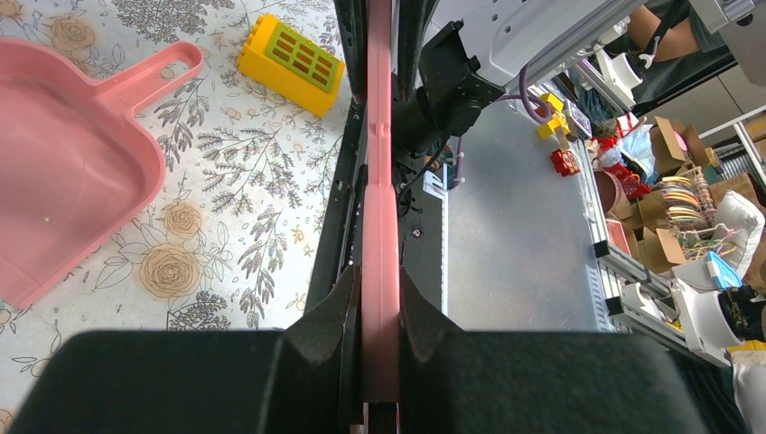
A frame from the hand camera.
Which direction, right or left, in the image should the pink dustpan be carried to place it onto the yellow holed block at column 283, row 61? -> Right.
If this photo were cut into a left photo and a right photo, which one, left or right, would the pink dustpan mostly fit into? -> Left.
